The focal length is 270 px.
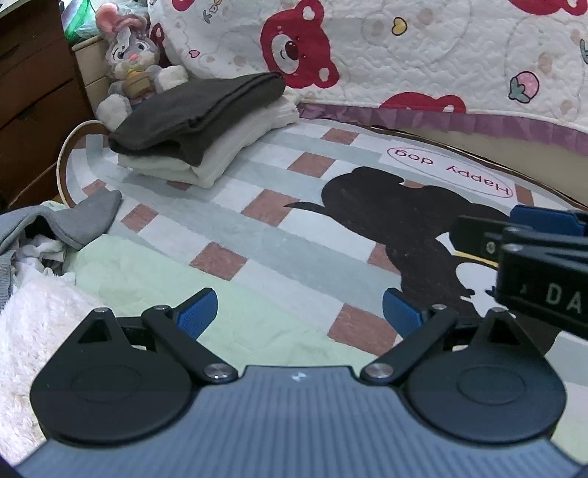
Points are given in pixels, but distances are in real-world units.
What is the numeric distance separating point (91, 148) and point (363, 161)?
2.252ft

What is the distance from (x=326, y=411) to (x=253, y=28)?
80.3 centimetres

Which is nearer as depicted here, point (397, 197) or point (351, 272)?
point (351, 272)

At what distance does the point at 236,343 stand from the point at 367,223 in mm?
249

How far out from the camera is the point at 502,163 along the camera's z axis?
47.8cm

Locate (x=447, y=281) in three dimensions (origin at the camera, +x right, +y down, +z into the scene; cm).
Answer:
(19.7, 6.6, 31.4)

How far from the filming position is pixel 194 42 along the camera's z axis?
0.678 meters

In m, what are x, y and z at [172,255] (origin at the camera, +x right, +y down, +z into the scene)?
(-0.181, 0.036, 0.374)

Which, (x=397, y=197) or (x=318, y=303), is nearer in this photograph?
(x=318, y=303)

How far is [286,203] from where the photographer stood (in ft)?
1.434

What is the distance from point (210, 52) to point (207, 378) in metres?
0.890

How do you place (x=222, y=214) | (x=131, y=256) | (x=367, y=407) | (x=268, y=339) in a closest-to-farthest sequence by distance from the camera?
(x=367, y=407), (x=268, y=339), (x=131, y=256), (x=222, y=214)

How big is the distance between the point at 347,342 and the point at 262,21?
29.05 inches

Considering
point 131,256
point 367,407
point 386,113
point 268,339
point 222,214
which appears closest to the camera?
point 367,407

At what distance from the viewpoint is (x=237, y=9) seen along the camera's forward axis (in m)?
0.562

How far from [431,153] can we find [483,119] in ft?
0.487

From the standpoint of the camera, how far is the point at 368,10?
1.405 feet

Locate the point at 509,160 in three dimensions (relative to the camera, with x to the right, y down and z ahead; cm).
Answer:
(48.1, -15.9, 46.2)

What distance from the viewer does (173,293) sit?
303 millimetres

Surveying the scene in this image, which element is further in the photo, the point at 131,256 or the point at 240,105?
the point at 240,105

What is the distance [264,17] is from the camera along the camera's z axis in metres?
0.550

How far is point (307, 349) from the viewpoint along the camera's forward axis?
0.260m

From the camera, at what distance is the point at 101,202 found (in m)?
0.442
